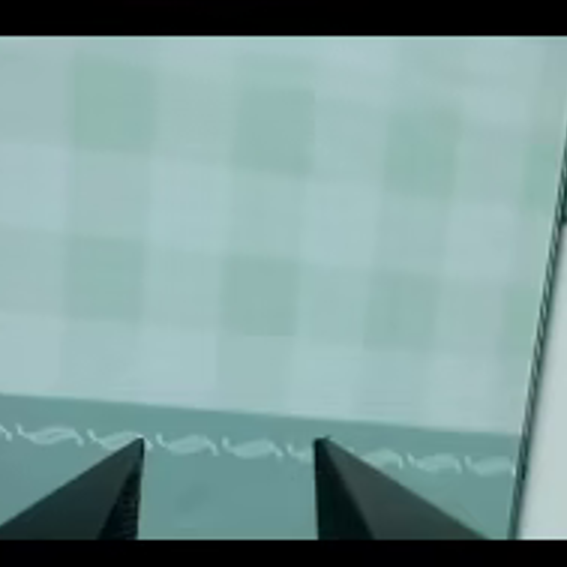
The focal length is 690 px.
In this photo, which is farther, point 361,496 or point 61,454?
point 61,454

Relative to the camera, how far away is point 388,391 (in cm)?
39.2

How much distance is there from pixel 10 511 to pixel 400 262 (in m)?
0.25

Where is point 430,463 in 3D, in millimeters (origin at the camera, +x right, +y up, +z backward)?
(85, -104, -401)

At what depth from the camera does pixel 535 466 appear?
0.42 metres

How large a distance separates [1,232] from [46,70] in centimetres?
8.1

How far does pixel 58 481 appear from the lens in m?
0.34

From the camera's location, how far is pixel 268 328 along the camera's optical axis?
1.218 feet

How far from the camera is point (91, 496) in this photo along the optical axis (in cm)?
14.6

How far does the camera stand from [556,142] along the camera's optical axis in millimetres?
412

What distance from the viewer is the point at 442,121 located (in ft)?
1.28

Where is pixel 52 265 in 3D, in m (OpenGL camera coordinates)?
(-0.116, 0.009, -0.338)

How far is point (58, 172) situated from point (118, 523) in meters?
0.22

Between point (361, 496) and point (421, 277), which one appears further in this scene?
point (421, 277)

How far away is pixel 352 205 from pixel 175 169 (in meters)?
0.10

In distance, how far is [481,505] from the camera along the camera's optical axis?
0.41 metres

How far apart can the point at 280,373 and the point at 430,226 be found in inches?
4.62

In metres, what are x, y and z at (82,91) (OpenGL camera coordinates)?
(-0.099, 0.094, -0.337)

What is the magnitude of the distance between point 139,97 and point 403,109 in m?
0.14

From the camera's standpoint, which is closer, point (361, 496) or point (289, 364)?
point (361, 496)

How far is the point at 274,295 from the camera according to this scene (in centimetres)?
37.1
